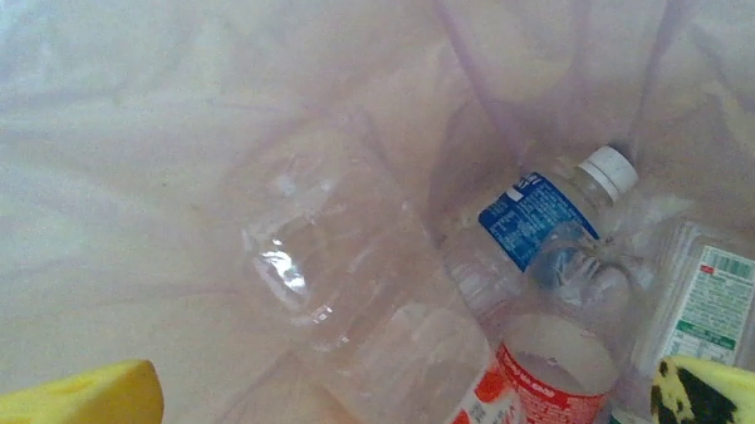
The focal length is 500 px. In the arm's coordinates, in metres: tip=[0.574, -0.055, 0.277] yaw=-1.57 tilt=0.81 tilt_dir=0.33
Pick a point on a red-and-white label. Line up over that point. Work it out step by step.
Red-and-white label: at (557, 413)
Going straight down, the gripper lands at: (513, 359)
Offset right in the image ≈ 0.018 m
Offset up in the image ≈ -0.025 m
Image right, in the arm's axes = (cos(yaw), sin(yaw)) = (cos(-1.57), sin(-1.57)) = (0.001, -1.000)
Image up, in the arm's axes = (-sin(yaw), cos(yaw)) = (1.000, 0.001)
Move = offset right · image right + offset up · image up = 0.018 · (0.001, -1.000) + (-0.025) · (1.000, 0.001) = (-0.025, -0.018) m
Goal = tip + move = (0.574, -0.055) + (-0.025, -0.018) = (0.549, -0.073) m
Distance to move = √((-0.025)² + (-0.018)²) = 0.031 m
Lined up before moving (within 0.02 m)? 0.031 ≥ 0.02, so no
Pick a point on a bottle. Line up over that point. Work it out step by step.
Bottle: at (342, 265)
Going straight down, the gripper lands at: (513, 359)
Offset right in the image ≈ -0.046 m
Offset up in the image ≈ 0.035 m
Image right, in the arm's axes = (cos(yaw), sin(yaw)) = (cos(-1.57), sin(-1.57)) = (0.001, -1.000)
Image up, in the arm's axes = (-sin(yaw), cos(yaw)) = (1.000, 0.001)
Move = offset right · image right + offset up · image up = -0.046 · (0.001, -1.000) + 0.035 · (1.000, 0.001) = (0.035, 0.046) m
Goal = tip + move = (0.574, -0.055) + (0.035, 0.046) = (0.609, -0.009) m
Distance to move = √(0.035² + 0.046²) = 0.058 m
Lined up before moving (within 0.02 m)? 0.058 ≥ 0.02, so no
